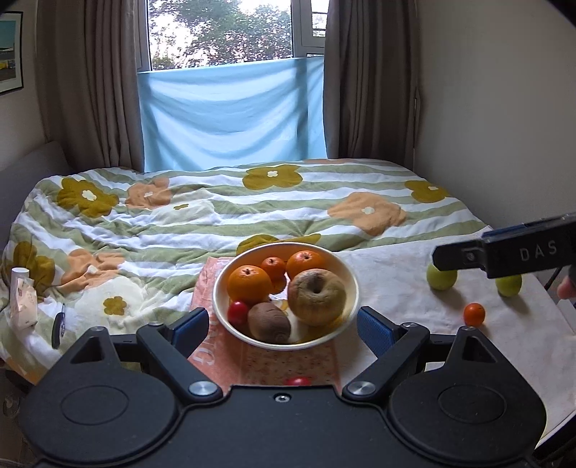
how far away is the spot at (244, 102) from the camera in this shot
Answer:
138.6 cm.
how far away is the spot at (510, 298) from the camera in this shot
Answer:
34.0 cm.
how far away is the spot at (400, 307) from the camera in this shot
Answer:
35.7 cm.
how far away is the spot at (403, 341) from the camera in this shot
Answer:
8.7 cm.
how far away is the spot at (336, 227) from the camera in this shot
Answer:
85.2 cm.
